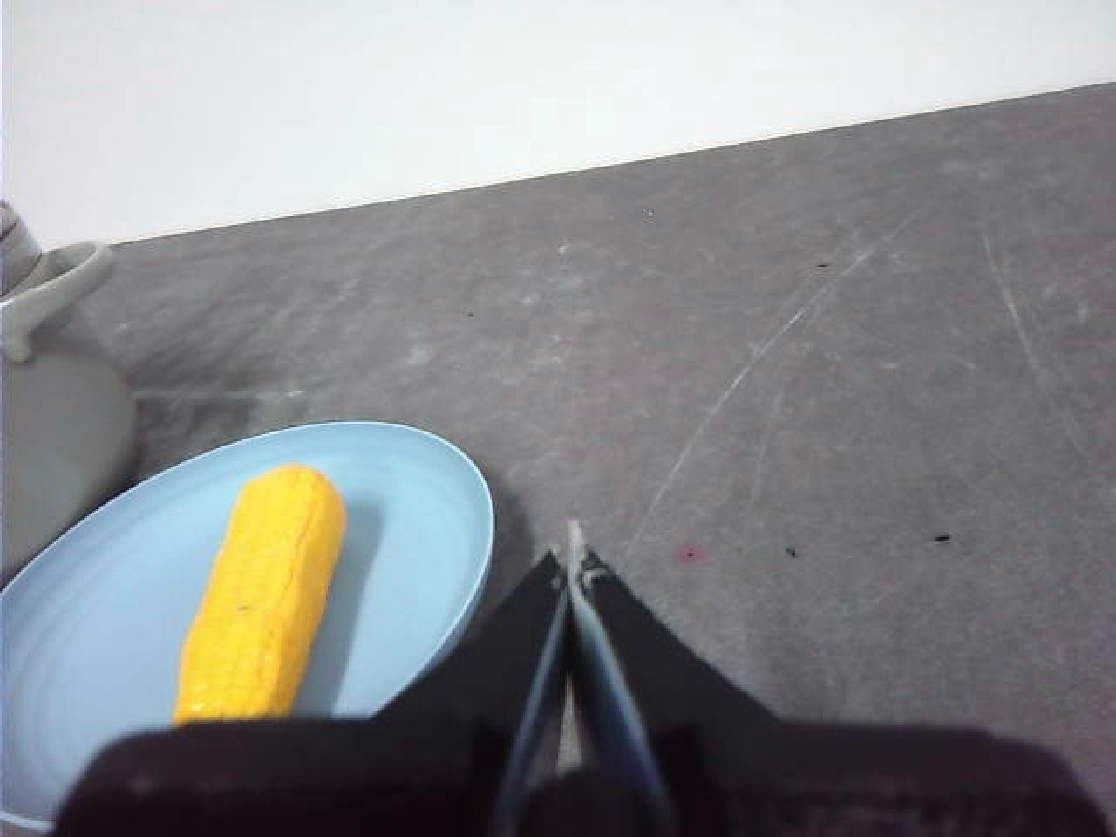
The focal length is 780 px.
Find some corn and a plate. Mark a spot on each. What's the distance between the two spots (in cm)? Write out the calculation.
Corn: pixel (267, 592), depth ≈ 26.7 cm
Plate: pixel (428, 525), depth ≈ 33.3 cm
Gap in the image plane ≈ 4.4 cm
Depth gap = 33.3 - 26.7 = 6.6 cm
Total distance = sqrt(gap in the image plane^2 + depth gap^2) = sqrt(4.4^2 + 6.6^2) = 7.9 cm
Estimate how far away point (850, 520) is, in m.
0.30
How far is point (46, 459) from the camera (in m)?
0.33
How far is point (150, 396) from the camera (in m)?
0.49
